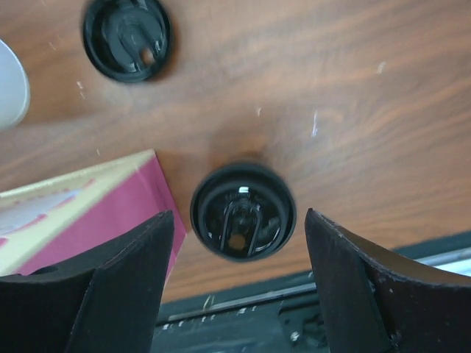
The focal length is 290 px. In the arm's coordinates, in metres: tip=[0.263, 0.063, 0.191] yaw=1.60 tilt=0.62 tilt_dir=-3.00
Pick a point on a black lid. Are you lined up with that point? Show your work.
Black lid: at (126, 32)
Going straight down, the gripper lands at: (247, 178)
Gap right in the picture ≈ -0.126 m
Gap up in the picture ≈ 0.125 m
Picture right, in the arm's axes = (cos(yaw), sin(yaw)) = (cos(1.60), sin(1.60)) = (-0.029, 1.000)
Picture up, in the arm's axes = (-sin(yaw), cos(yaw)) = (-1.000, -0.029)
Move = gap right * picture right + gap up * picture up = -0.126 * (-0.029, 1.000) + 0.125 * (-1.000, -0.029) = (-0.121, -0.130) m
Target = tip + move = (0.263, 0.063) + (-0.121, -0.130) = (0.142, -0.067) m
Distance to move = sqrt((-0.121)^2 + (-0.130)^2) = 0.178 m
Lined up (within 0.02 m)? 0.178 >= 0.02, so no
